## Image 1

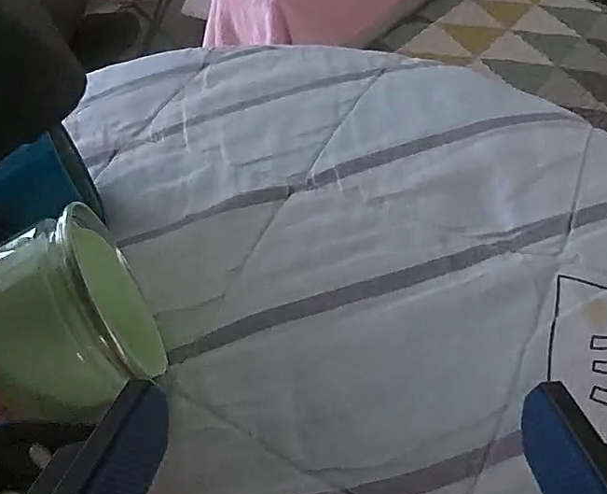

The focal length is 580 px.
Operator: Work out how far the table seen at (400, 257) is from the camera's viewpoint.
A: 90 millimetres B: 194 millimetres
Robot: B: 194 millimetres
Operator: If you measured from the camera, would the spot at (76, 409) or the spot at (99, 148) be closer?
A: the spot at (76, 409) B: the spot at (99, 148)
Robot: A: the spot at (76, 409)
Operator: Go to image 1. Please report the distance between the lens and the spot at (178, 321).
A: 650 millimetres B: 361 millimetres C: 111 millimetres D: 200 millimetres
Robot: D: 200 millimetres
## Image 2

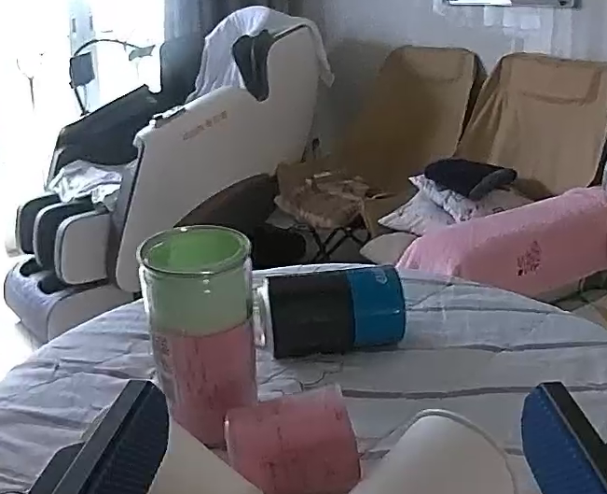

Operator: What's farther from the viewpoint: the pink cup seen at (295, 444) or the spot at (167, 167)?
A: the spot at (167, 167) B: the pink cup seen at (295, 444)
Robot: A: the spot at (167, 167)
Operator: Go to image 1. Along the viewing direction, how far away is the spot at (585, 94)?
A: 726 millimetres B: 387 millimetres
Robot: A: 726 millimetres
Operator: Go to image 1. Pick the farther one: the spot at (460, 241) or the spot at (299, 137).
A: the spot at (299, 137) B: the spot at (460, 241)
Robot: A: the spot at (299, 137)
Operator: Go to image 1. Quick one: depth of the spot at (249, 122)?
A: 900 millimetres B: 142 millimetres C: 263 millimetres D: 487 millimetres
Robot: C: 263 millimetres
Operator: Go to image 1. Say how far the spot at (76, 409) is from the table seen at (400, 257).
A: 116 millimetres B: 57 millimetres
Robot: A: 116 millimetres
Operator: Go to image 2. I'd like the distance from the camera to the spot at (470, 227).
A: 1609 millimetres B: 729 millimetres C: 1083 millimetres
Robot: C: 1083 millimetres
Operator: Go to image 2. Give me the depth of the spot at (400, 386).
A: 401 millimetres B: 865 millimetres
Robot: A: 401 millimetres
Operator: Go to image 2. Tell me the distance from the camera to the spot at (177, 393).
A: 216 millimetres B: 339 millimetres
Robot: B: 339 millimetres
